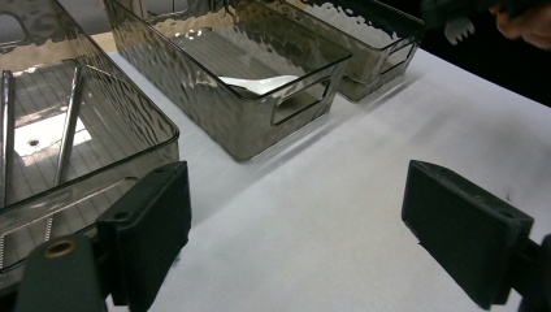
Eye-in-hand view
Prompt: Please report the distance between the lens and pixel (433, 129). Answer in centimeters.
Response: Depth: 36.1cm.

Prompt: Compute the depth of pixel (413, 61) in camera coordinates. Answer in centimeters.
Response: Somewhere near 48.5cm.

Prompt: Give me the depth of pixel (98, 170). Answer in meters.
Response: 0.154m.

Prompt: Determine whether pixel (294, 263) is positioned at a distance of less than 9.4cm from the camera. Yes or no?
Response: no

